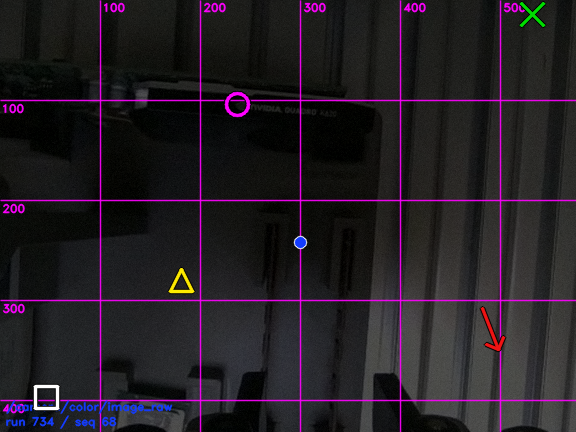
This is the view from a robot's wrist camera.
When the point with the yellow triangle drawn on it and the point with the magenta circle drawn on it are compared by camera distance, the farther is the point with the yellow triangle drawn on it.
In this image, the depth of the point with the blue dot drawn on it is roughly 247 mm.
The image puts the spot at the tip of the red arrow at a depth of 255 mm.
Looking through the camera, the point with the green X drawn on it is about 253 mm away.
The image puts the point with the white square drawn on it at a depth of 246 mm.
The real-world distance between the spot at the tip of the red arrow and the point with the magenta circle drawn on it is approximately 189 mm.
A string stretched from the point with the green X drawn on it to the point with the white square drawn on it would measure 321 mm.
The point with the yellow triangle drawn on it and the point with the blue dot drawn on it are 64 mm apart.
